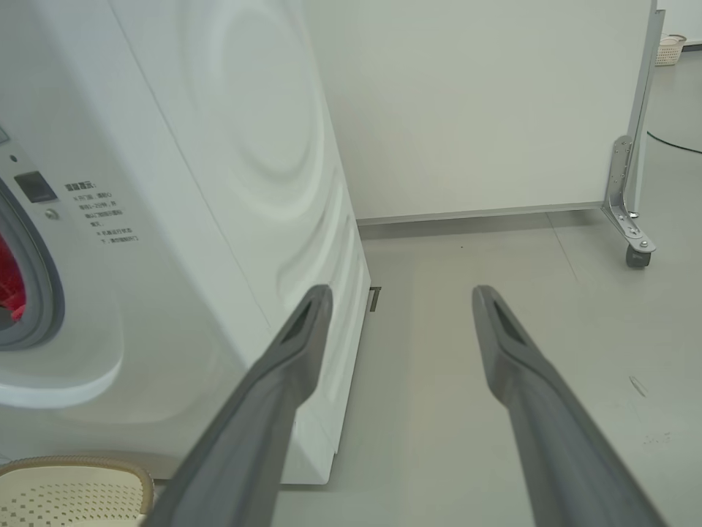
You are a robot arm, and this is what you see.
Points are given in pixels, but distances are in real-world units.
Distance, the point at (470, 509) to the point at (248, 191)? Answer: Around 0.482 m.
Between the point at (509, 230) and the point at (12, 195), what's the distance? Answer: Around 0.961 m.
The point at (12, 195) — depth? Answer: Around 0.282 m.
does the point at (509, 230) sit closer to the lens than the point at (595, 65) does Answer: No.
